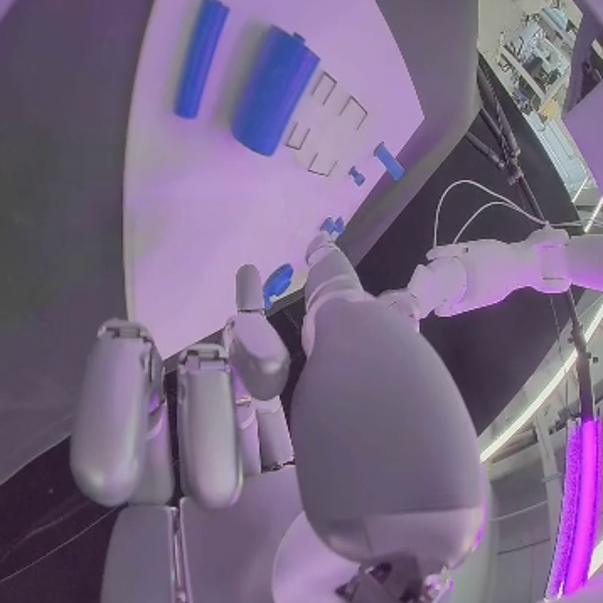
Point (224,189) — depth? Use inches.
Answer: 7.0 inches from the camera.
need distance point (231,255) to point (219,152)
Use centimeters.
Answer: It comes to 11.4 centimeters.
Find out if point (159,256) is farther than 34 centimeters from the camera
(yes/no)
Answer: no
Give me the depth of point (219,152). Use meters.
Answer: Maybe 0.148 meters.
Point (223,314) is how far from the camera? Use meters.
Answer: About 0.349 meters from the camera.
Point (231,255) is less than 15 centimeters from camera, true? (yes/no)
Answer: no
